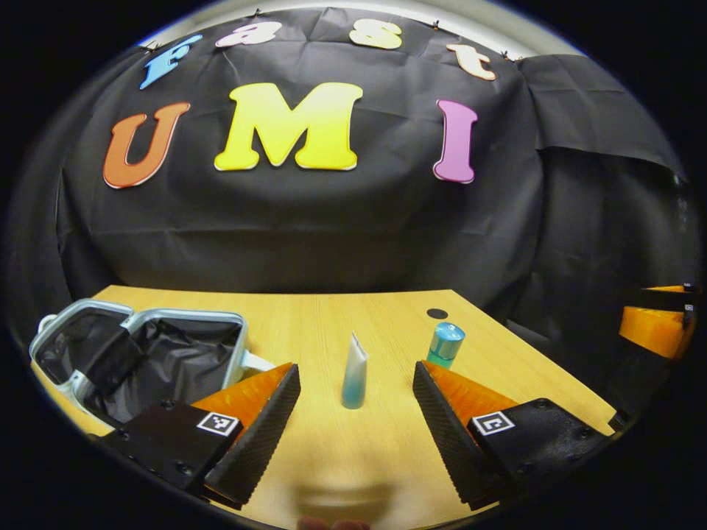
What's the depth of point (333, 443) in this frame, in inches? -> 7.8 inches.
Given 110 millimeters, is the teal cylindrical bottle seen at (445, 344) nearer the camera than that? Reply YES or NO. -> NO.
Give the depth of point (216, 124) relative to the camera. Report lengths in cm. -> 42.7 centimeters.
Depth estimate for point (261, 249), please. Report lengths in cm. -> 56.1 centimeters.
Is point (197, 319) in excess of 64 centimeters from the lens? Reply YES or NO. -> NO.
